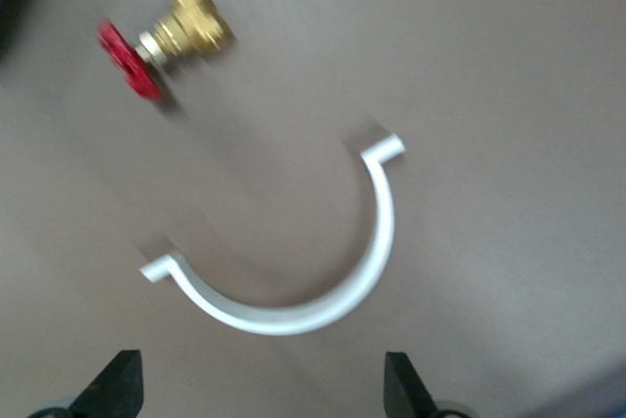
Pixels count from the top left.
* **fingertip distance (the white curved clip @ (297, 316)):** 13.5 centimetres
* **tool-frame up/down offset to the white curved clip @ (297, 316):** 2.0 centimetres down
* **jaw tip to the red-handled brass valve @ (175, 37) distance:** 20.7 centimetres
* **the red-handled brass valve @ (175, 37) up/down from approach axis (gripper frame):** 16.6 centimetres up
